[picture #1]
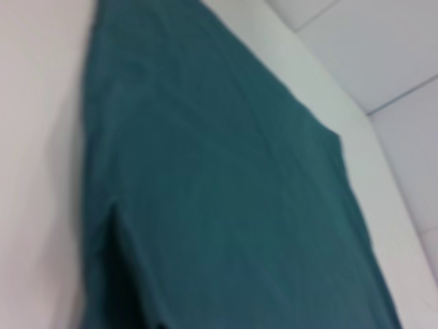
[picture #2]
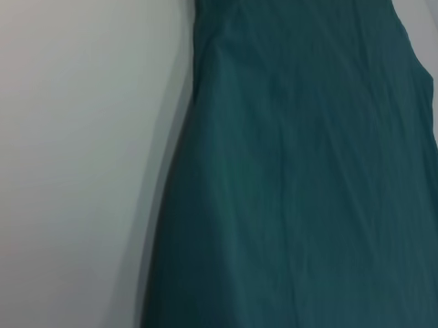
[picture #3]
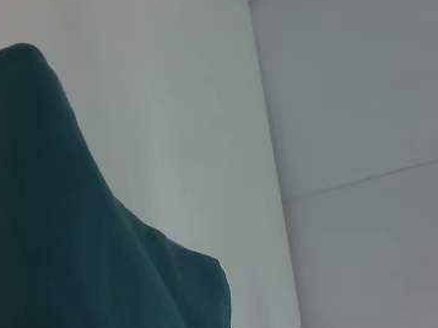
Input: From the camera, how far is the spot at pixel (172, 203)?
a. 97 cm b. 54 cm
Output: b
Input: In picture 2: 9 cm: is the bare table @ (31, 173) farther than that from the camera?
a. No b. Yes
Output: b
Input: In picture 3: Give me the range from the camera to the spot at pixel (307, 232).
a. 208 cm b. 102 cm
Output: b
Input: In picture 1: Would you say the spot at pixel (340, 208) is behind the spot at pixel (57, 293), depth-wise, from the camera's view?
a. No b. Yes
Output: b
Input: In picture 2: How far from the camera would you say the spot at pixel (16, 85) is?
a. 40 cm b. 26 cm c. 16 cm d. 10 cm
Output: c
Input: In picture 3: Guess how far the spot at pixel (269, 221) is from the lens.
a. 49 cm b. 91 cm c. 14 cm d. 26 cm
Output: b
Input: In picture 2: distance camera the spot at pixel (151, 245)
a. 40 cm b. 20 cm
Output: b
